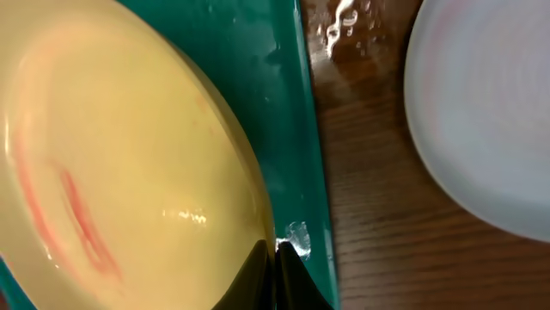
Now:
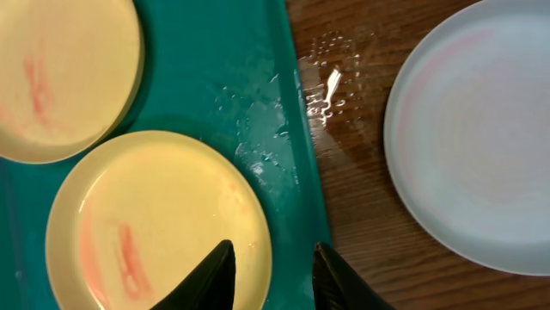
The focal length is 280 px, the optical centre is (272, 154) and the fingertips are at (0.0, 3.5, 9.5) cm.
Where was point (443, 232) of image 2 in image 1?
[461, 189]
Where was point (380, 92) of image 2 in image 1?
[407, 4]
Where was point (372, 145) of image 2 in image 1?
[388, 77]
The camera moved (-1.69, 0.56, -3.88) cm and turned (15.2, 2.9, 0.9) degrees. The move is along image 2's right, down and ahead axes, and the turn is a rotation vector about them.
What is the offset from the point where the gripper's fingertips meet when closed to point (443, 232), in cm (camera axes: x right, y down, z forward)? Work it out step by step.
In image 1: (461, 189)
Lens distortion: small
With the camera's turn undone = (461, 189) rotated by (-15.2, -2.9, -0.9) degrees = (454, 263)
Parallax in y = 263 − 232 = 31 px
Pixels from centre = 263 − 154 = 109 px
Depth = (focal length × move down − pixels from centre × move ahead) / parallax = (280 × 0.56 − 109 × (-3.88)) / 31 = (156.8 − (-422.92)) / 31 = 579.72 / 31 = 18.7 cm
Right of the camera = (x − centre x) × depth / focal length = (443 − 272) × 18.7 / 280 = 11.4 cm
Down from the camera = (y − centre y) × depth / focal length = (232 − 154) × 18.7 / 280 = 5.2 cm
Offset = (right, down, depth) − fingertips = (11.4, 5.2, 18.7) − (0.0, 3.5, 9.5) = (11.4, 1.7, 9.2) cm
Between the fingers? no
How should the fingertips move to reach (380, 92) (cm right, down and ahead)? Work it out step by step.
In image 1: (407, 4)
Lens distortion: small
With the camera's turn undone = (407, 4) rotated by (-15.2, -2.9, -0.9) degrees = (377, 90)
Parallax in x = 377 − 380 = -3 px, too small to triangulate
Depth by eye ≈ 21.1 cm
Right of the camera = (x − centre x) × depth / focal length = (380 − 272) × 21.1 / 280 = 8.1 cm
Down from the camera = (y − centre y) × depth / focal length = (92 − 154) × 21.1 / 280 = -4.7 cm
Offset = (right, down, depth) − fingertips = (8.1, -4.7, 21.1) − (0.0, 3.5, 9.5) = (8.1, -8.2, 11.6) cm
Between the fingers? no
